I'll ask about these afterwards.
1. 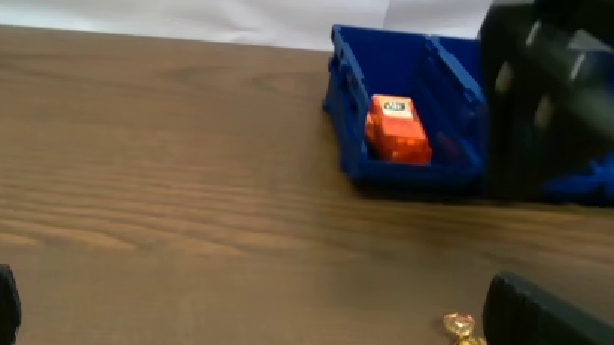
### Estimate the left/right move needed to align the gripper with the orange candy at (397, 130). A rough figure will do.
Right 4 inches.

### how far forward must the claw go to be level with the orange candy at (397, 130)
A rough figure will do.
Approx. 11 inches.

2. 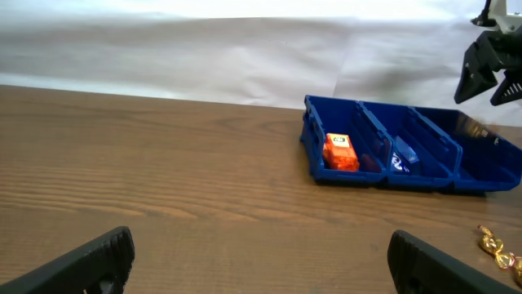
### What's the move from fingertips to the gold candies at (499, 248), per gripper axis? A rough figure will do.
Right 11 inches, down 7 inches, forward 7 inches.

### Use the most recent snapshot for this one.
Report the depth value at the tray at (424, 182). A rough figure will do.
Approx. 15 inches.

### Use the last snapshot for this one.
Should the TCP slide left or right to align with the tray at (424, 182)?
Right.

